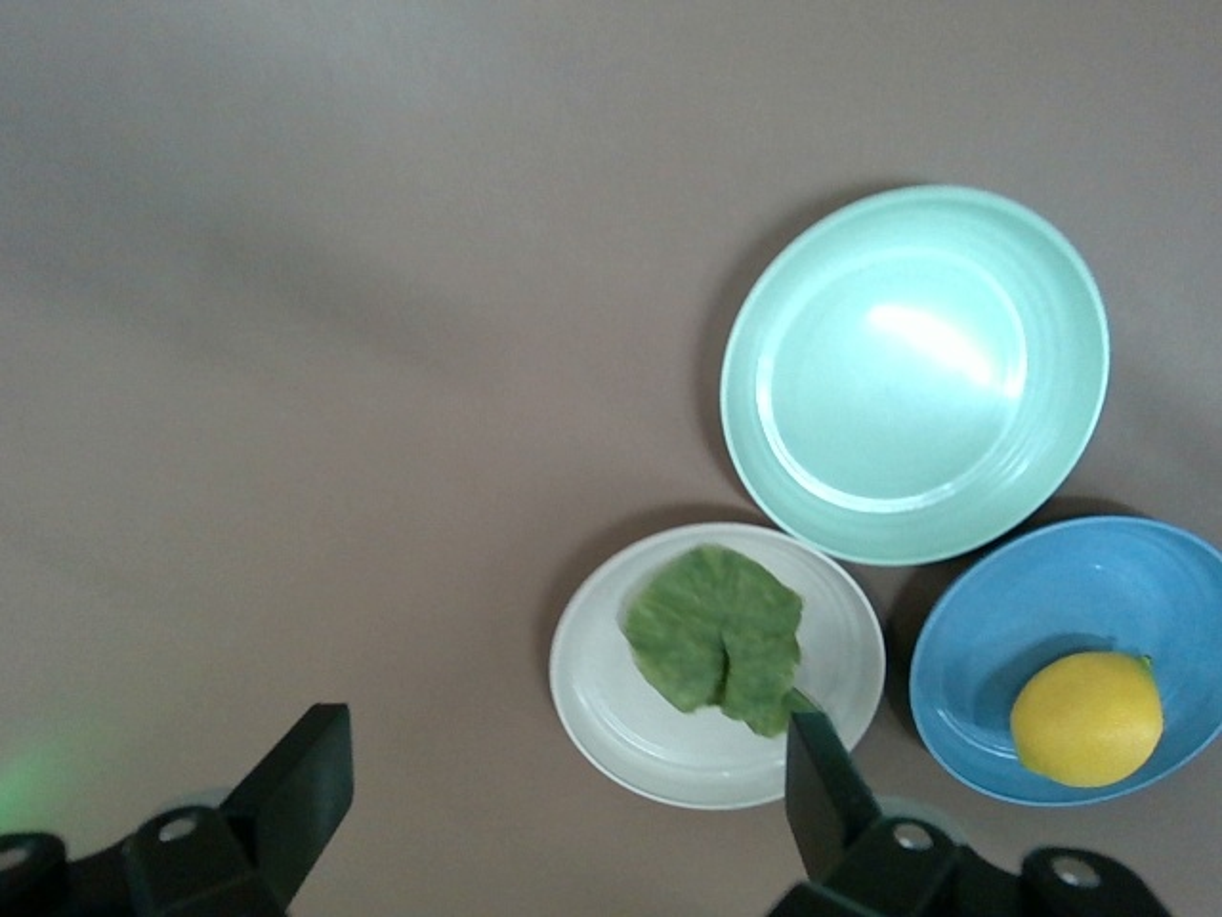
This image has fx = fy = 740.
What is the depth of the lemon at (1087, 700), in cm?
41.4
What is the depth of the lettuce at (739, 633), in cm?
45.2
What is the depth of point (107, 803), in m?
0.502
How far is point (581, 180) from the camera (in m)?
0.379
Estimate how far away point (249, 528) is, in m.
0.439
